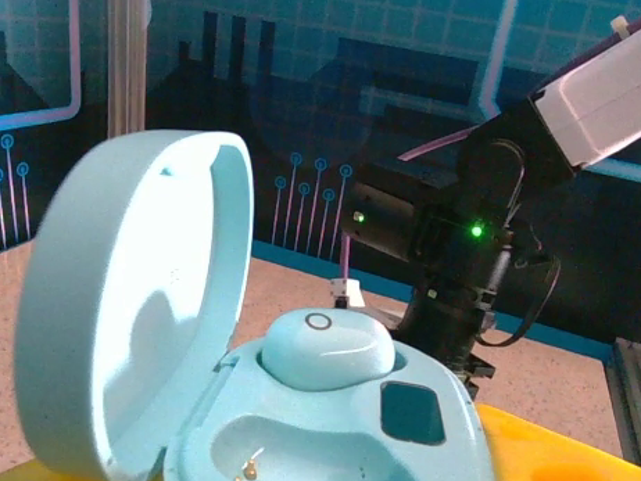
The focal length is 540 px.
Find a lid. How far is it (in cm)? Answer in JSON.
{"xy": [138, 275], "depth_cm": 8.9}
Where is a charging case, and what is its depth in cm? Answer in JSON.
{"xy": [360, 477], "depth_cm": 7.6}
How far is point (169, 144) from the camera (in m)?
0.07
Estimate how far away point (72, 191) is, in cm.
6.5
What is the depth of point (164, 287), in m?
0.10
